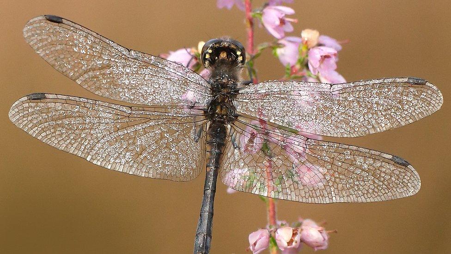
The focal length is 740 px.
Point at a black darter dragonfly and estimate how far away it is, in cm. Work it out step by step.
Location: (219, 122)
Edges: (19, 99), (417, 174)
Size in the image = √((417 − 19)² + (174 − 99)²) = 405 px
Actual size ≈ 4.7 cm
Depth = focal length × actual size / size in the image = 740 × 4.7 / 405 = 8.6 cm
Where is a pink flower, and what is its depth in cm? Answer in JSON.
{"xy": [277, 20], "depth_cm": 9.3}
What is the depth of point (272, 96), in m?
0.086
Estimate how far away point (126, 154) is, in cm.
8.5
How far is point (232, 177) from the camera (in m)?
0.086
